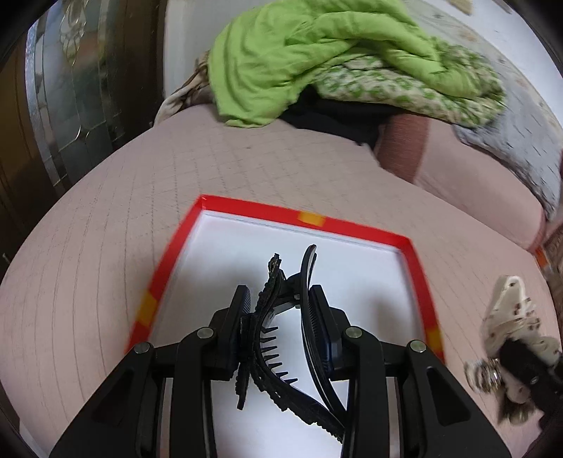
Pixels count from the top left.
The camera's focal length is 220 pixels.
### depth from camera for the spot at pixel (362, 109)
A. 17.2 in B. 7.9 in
A

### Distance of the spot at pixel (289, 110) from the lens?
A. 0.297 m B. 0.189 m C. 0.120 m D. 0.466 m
D

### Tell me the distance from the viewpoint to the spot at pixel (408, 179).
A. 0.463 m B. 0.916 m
A

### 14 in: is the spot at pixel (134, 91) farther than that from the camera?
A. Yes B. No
A

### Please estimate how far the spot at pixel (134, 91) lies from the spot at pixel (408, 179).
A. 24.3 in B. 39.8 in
B

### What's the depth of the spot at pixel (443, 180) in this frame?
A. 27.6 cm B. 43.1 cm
B

